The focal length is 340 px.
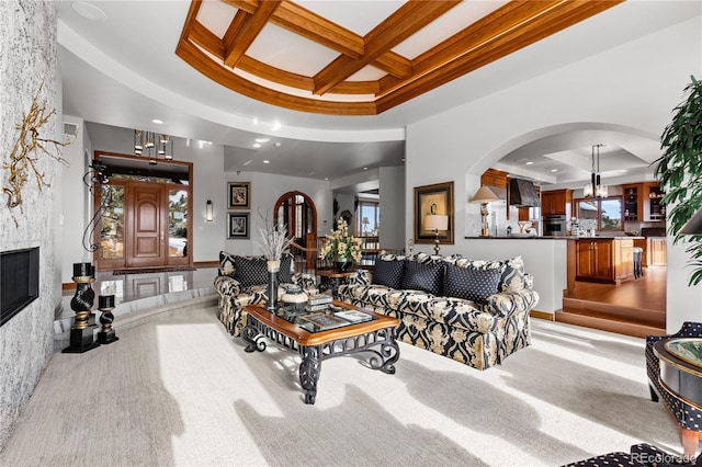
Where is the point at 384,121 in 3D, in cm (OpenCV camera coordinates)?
(57, -191, 571)

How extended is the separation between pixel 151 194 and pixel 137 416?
8289 millimetres

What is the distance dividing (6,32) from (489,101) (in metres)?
4.83

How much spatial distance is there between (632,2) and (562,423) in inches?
136

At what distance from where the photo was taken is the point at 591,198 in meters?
10.1

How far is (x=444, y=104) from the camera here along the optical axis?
4980mm

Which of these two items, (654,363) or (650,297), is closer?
(654,363)

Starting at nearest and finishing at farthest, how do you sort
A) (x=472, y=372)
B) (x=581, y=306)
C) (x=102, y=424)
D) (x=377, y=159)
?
(x=102, y=424), (x=472, y=372), (x=581, y=306), (x=377, y=159)

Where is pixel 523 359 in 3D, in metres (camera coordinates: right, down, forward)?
(1.58, 1.15, 3.07)

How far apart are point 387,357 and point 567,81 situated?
376cm

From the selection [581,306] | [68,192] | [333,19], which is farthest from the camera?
[68,192]

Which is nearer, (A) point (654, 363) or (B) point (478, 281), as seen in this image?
(A) point (654, 363)

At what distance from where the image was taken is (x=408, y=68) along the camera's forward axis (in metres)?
4.40

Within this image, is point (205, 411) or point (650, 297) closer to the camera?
point (205, 411)

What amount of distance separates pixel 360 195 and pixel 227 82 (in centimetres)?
970

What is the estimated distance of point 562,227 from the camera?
372 inches

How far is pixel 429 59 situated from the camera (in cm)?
414

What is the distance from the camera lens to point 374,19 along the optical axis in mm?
3352

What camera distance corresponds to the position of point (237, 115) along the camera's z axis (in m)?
5.39

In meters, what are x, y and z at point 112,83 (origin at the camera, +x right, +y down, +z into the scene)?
(-2.74, -1.72, 3.86)

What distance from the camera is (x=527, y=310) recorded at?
3301 millimetres

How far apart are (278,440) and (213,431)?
0.40 metres

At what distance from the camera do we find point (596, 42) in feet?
11.4
